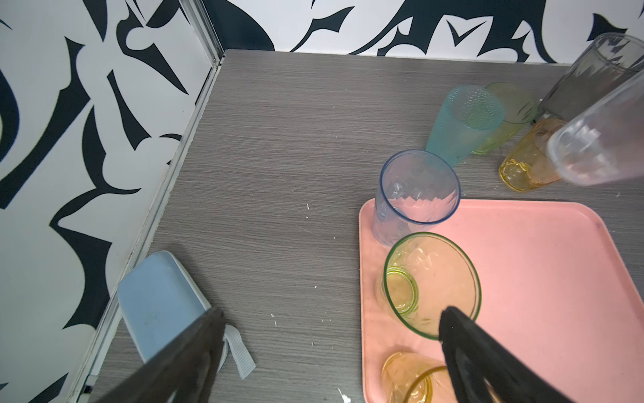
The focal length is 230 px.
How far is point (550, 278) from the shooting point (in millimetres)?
330

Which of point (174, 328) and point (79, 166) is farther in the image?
point (79, 166)

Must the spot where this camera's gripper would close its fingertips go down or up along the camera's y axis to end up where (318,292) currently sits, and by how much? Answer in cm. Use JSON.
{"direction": "down", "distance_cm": 8.4}

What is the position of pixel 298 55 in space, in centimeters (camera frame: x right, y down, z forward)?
(-7.9, -31.3, 54.9)

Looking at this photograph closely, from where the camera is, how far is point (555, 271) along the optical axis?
0.333 metres

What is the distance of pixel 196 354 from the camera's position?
77 mm

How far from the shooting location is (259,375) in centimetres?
28.8

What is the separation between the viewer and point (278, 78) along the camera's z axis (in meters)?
0.514

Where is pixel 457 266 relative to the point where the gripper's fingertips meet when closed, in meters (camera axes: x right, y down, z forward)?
(0.122, 0.016, 0.121)

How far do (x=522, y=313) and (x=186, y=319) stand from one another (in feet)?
1.463

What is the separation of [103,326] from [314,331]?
13.39 inches

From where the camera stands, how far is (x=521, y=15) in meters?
0.481

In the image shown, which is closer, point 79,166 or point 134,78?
point 79,166

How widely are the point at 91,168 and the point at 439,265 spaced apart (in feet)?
1.627

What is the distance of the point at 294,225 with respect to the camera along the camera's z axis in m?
0.369

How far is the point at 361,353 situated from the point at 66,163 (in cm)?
46.4

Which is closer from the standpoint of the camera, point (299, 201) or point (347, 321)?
point (347, 321)

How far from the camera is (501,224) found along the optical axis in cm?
36.4

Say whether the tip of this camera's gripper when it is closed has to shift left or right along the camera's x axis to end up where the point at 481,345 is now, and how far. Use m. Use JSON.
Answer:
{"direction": "right", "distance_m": 0.048}

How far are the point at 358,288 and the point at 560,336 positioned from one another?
27.2cm

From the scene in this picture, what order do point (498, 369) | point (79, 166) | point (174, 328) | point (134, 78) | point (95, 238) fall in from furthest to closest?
point (134, 78) → point (95, 238) → point (79, 166) → point (174, 328) → point (498, 369)

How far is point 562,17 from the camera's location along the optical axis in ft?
1.567

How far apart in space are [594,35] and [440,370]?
748 millimetres

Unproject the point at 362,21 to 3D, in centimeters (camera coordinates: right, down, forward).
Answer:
(7.4, -36.7, 51.7)

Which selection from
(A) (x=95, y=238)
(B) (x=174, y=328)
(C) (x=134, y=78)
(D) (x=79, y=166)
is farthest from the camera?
(C) (x=134, y=78)

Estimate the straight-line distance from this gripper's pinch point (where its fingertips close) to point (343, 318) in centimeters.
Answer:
24.7

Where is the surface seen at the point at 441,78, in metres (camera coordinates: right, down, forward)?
(0.252, -0.242, 0.511)
